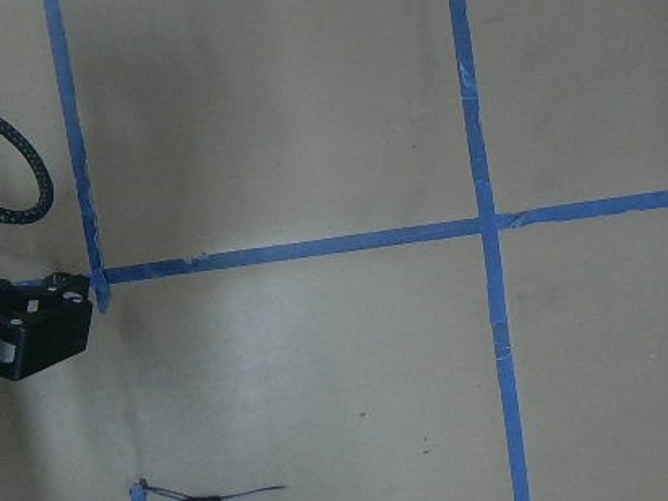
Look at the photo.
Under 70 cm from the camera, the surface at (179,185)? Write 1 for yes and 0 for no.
1
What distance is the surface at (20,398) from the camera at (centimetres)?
50.7
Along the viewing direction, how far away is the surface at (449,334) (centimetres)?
46.9
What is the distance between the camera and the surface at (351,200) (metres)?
0.465
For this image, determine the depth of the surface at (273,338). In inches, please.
19.0
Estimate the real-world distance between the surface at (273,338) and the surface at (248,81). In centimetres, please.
16.0
